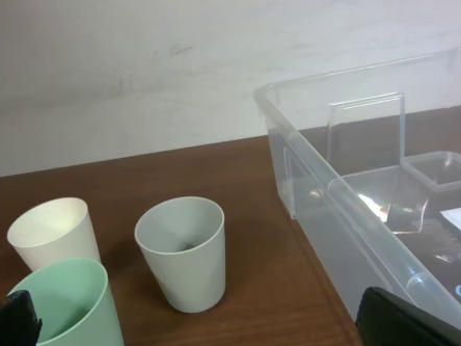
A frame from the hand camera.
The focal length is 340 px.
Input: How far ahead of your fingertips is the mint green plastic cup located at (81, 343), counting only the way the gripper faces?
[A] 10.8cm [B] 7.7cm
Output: [B] 7.7cm
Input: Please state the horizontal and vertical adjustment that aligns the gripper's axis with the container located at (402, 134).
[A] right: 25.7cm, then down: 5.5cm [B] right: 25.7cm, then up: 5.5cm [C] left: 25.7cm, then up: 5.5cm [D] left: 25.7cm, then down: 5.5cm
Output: [A] right: 25.7cm, then down: 5.5cm
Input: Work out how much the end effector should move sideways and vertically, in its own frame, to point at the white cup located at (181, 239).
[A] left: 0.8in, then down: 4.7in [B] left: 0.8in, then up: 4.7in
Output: [A] left: 0.8in, then down: 4.7in
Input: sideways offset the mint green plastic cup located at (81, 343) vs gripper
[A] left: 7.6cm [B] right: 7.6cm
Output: [A] left: 7.6cm
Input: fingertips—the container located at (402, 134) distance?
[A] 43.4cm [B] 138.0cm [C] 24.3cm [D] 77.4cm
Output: [A] 43.4cm
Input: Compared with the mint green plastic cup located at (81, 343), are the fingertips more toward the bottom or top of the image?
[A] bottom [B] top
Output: [B] top
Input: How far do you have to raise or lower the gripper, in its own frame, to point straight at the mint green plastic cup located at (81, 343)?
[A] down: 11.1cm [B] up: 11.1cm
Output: [A] down: 11.1cm
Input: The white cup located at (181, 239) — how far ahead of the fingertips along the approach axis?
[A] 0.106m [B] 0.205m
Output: [B] 0.205m
